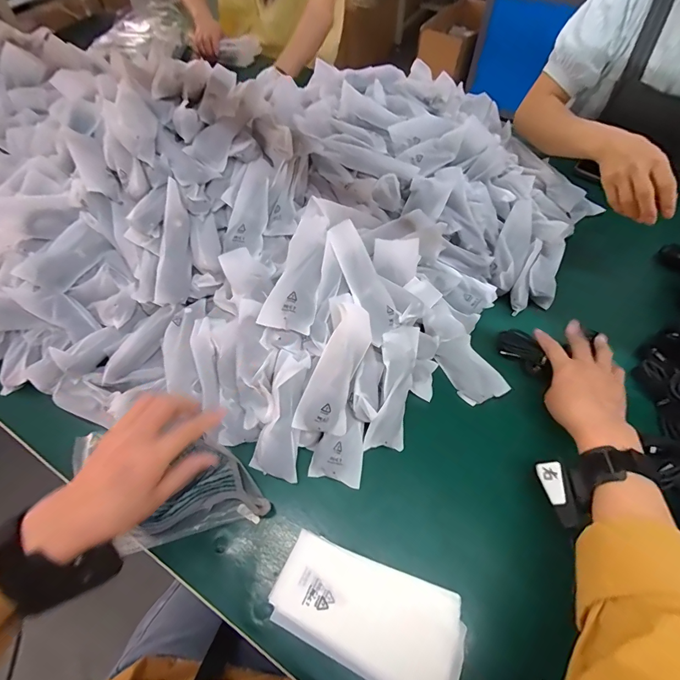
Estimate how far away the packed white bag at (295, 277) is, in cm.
45.0
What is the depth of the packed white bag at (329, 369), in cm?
41.7
